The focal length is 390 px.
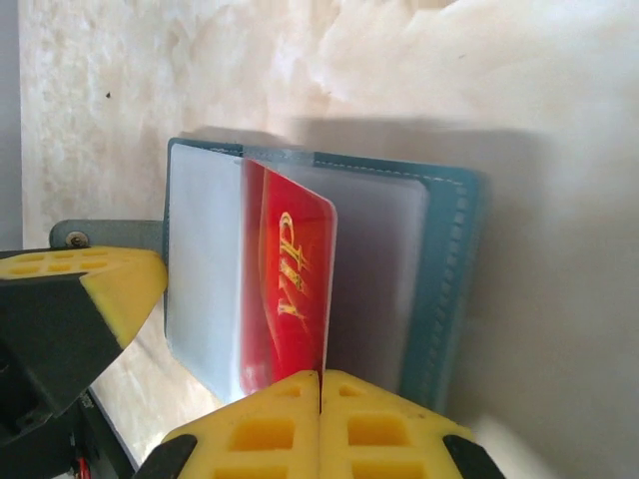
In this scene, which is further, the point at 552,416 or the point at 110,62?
the point at 110,62

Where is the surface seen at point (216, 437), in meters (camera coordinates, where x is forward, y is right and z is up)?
(0.064, -0.017, -0.032)

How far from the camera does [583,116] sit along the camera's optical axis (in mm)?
76

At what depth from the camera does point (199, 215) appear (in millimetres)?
150

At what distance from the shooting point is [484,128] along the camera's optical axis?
90 mm

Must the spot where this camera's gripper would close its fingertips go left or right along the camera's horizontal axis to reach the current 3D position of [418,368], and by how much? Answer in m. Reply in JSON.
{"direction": "right", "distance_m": 0.023}

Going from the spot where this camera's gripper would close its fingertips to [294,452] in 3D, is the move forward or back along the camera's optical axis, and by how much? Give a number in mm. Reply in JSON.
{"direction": "back", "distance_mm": 34}

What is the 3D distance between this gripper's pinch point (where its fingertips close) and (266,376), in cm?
3.0

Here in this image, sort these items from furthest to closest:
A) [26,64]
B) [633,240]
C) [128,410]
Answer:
1. [26,64]
2. [128,410]
3. [633,240]

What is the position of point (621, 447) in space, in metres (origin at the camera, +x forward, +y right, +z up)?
(0.076, 0.059, -0.040)

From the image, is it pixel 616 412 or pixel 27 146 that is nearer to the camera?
pixel 616 412

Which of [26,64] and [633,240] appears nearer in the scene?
[633,240]

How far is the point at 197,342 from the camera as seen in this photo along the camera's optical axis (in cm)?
16.1

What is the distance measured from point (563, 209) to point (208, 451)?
0.263 feet

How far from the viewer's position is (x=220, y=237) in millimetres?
139

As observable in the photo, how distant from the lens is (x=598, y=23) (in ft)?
0.24

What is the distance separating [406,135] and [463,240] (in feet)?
0.11

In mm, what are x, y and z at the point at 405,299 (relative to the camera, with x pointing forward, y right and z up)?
(95, 21, -14)

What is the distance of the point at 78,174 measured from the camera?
30.5 centimetres

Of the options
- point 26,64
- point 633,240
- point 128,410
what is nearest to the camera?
point 633,240

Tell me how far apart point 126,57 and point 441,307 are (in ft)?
0.76

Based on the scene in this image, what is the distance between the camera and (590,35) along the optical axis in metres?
0.07

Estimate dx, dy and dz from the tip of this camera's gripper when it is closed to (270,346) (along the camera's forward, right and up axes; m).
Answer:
(0.021, -0.015, 0.005)

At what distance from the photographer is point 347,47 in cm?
11.5

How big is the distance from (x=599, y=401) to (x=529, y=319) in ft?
0.06

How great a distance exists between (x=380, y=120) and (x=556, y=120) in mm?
44
